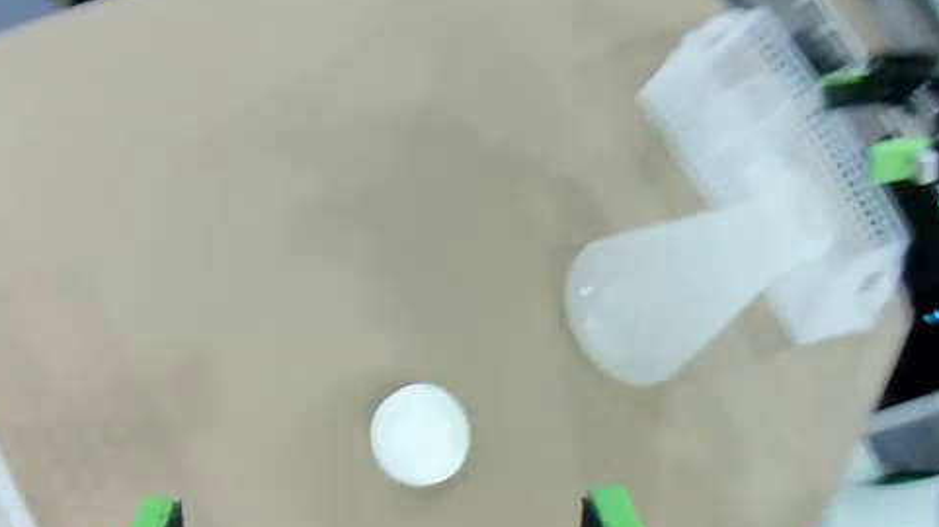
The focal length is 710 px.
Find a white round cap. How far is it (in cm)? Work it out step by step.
Location: (420, 430)
Edge pixels: (420, 383), (420, 485)
Span in the image = 485 - 383 = 102 px
Actual span ≈ 5.4 cm
Depth = focal length × actual span / span in the image = 710 × 5.4 / 102 = 37.6 cm
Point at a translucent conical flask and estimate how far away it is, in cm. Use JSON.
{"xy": [654, 291], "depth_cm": 40.1}
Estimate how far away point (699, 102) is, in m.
0.520
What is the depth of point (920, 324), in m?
2.084
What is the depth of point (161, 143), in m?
0.368
